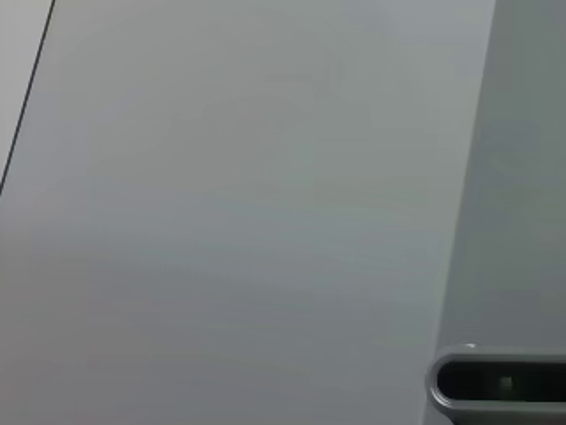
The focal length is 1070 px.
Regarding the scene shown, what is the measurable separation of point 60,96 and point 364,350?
31.8 cm

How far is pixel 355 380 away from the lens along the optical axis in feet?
2.805

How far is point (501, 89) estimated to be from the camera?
142.5 cm

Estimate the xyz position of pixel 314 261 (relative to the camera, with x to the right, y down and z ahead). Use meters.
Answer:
(0.025, 0.040, 0.864)

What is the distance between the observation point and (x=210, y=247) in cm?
86.4

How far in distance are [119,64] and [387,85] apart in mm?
220

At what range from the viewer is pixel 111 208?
0.864m

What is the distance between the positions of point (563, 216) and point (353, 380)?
59.2 cm

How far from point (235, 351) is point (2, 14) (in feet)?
1.036

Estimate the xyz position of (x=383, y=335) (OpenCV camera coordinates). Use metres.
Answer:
(0.080, 0.098, 0.859)

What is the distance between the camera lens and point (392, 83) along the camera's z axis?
877 millimetres

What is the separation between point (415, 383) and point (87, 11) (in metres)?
0.400

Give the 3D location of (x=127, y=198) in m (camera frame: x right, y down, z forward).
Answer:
(-0.125, -0.011, 0.866)

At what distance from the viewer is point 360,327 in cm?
85.9

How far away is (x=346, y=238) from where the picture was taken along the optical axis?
0.866 m

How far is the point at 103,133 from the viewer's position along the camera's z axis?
869mm

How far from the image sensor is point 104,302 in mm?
857

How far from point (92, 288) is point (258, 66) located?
0.223m
